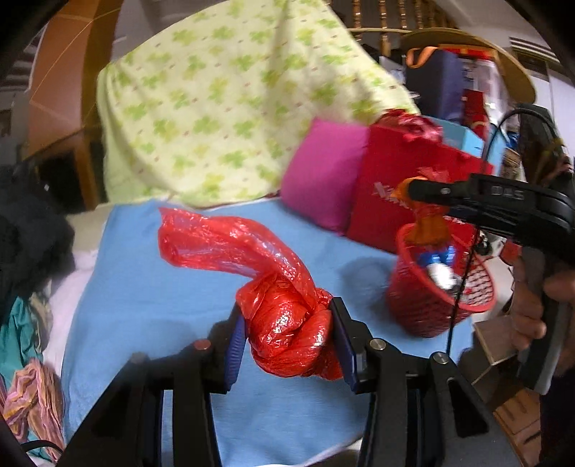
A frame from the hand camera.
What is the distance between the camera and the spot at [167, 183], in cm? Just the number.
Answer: 81.3
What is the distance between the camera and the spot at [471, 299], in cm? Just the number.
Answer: 32.2
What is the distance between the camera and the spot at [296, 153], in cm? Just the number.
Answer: 77.2
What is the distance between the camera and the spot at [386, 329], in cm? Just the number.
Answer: 35.6
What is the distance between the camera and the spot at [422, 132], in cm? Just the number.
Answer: 49.1
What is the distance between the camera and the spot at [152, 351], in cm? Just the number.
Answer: 29.5
